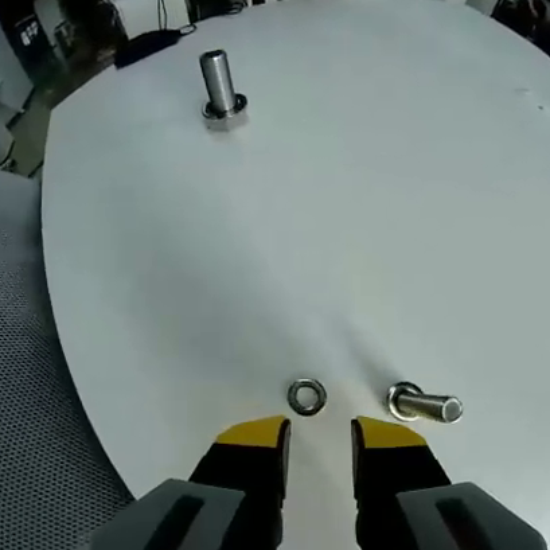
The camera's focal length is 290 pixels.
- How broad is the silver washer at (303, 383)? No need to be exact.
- 19 millimeters
